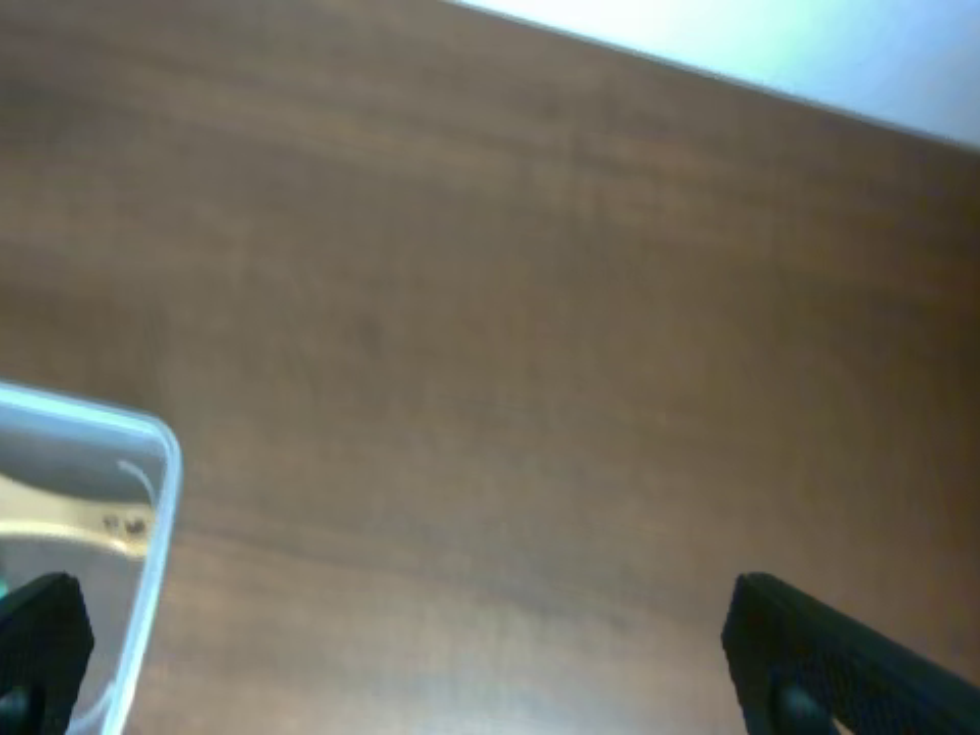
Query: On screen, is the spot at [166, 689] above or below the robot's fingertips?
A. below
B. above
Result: A
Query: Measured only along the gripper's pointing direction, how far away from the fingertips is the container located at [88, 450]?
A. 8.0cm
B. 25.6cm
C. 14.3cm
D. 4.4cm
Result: B
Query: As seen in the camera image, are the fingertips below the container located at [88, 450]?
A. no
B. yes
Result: B
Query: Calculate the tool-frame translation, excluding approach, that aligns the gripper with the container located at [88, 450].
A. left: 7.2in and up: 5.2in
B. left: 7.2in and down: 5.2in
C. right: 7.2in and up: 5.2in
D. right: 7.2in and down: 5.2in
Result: B
